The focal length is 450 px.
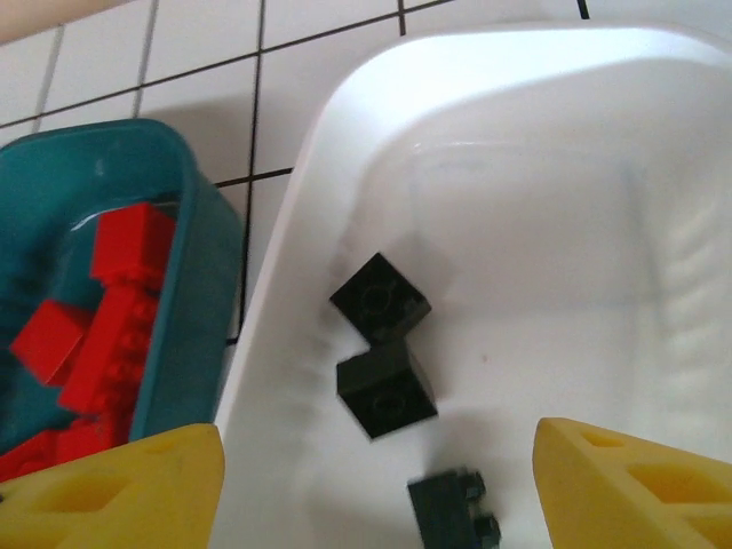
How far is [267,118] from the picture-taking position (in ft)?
0.938

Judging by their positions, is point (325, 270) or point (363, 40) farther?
point (363, 40)

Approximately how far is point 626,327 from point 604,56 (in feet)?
0.352

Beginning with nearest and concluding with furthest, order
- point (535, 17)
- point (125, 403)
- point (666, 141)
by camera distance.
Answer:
1. point (666, 141)
2. point (125, 403)
3. point (535, 17)

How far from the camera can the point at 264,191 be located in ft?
0.879

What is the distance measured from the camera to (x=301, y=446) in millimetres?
202

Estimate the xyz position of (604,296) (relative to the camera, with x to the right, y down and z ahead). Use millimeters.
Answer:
(102, 7, 192)

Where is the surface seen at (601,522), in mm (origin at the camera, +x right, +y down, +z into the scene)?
(36, 37, 68)

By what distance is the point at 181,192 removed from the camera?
26.5 cm

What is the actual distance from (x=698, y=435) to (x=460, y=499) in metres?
0.089

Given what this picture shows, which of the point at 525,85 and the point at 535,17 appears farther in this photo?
the point at 535,17

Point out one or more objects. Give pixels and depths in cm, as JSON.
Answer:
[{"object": "dark teal tray", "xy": [206, 263], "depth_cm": 21.0}, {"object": "white tray", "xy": [343, 114], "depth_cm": 19.6}]

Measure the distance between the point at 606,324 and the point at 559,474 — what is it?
0.418ft

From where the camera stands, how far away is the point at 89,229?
0.956 feet

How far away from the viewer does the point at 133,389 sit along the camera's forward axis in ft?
0.754

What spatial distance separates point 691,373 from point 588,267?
0.056m

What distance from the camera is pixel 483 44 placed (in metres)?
0.178

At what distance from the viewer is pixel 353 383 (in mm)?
176
